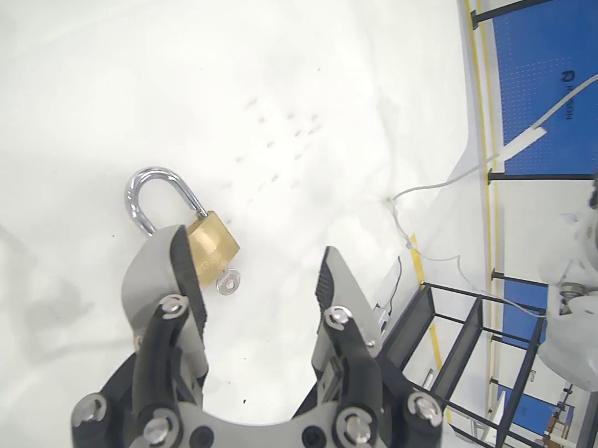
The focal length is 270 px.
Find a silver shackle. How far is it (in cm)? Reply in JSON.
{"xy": [153, 194], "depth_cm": 15.4}
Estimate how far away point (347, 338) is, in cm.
8.6
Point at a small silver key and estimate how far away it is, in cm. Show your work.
Pixel: (226, 284)
Endpoints: (220, 293), (237, 271)
Span in pixels = sqrt((237 - 220)**2 + (293 - 271)**2) = 28 px
Physical span ~ 2.0 cm
Depth = focal length * physical span / span in pixels = 270 * 2.0 / 28 = 19.3 cm
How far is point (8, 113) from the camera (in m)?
0.109
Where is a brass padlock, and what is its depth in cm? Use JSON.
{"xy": [212, 247], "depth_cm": 16.8}
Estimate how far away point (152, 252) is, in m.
0.106
